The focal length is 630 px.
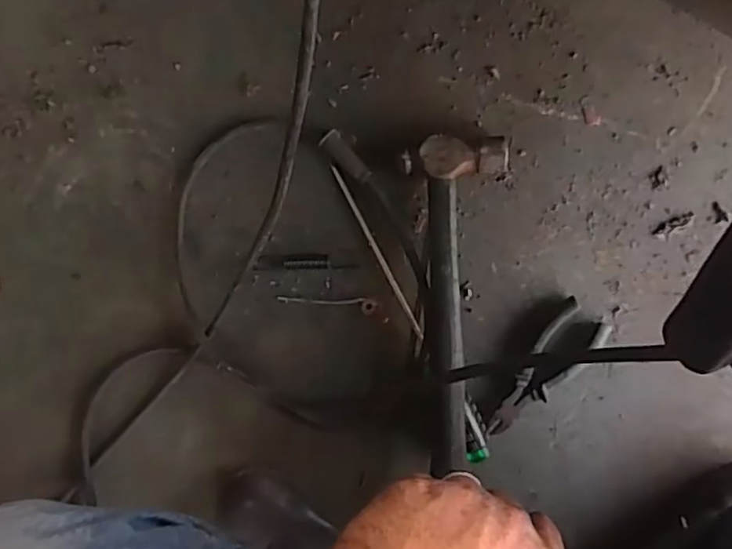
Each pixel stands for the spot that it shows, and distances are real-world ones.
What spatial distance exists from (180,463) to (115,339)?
14.9 cm

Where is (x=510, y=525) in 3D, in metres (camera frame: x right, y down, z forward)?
(0.055, 0.095, 0.237)

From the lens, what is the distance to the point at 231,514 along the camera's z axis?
0.61 metres

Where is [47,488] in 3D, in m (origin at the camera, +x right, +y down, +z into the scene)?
(-0.334, 0.224, 0.658)

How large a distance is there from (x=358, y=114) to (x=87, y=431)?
440 millimetres

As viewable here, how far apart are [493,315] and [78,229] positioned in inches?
17.70

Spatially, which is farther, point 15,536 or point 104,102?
point 104,102

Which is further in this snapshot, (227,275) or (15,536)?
(227,275)

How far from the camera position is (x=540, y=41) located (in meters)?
0.63

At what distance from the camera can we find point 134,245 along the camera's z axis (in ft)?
2.18

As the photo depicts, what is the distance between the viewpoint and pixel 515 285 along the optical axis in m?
0.65

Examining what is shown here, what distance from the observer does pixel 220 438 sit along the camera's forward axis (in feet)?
2.13

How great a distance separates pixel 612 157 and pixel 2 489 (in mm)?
716

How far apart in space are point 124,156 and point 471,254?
0.38 meters

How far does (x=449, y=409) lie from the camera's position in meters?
0.60

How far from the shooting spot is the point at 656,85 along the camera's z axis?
622 millimetres

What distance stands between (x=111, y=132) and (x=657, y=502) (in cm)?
68.0

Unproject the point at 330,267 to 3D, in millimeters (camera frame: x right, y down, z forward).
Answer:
(-37, -7, 654)

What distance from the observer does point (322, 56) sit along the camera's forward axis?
646 mm

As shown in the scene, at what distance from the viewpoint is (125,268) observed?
0.67 m
